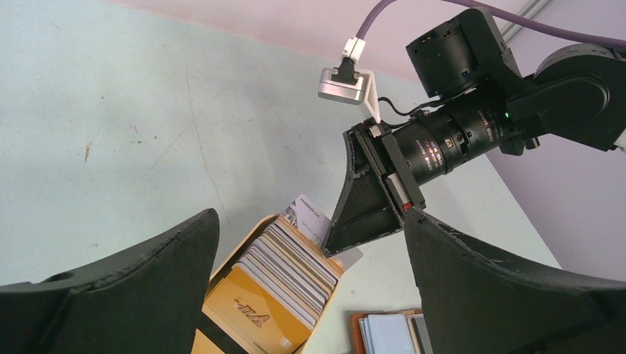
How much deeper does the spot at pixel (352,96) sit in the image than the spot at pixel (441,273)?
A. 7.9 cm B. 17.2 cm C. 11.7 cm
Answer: B
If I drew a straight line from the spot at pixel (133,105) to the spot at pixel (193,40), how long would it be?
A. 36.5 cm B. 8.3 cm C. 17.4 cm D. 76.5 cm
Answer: C
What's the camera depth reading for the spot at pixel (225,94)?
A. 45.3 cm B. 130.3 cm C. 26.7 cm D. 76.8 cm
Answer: A
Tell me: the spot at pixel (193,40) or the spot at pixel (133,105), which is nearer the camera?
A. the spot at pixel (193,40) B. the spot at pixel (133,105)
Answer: B
